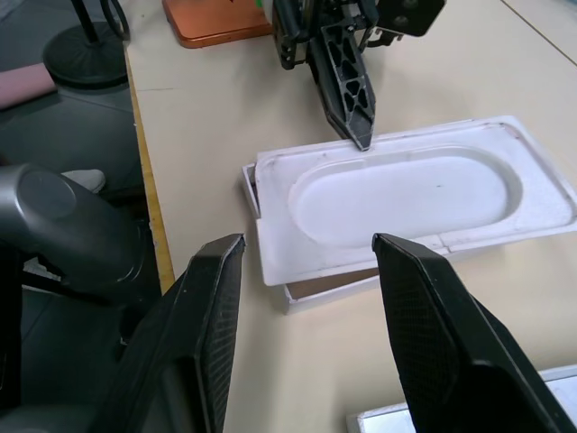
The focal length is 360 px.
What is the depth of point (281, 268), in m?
0.173
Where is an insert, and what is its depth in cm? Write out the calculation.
Pixel: (406, 194)
Edges: (257, 221), (556, 170)
Span in pixels = sqrt((556 - 257)**2 + (221 - 170)**2) = 303 px
Physical span ~ 16.2 cm
Depth = focal length * physical span / span in pixels = 360 * 16.2 / 303 = 19.2 cm
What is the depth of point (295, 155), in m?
0.203
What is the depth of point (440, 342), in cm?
6.2
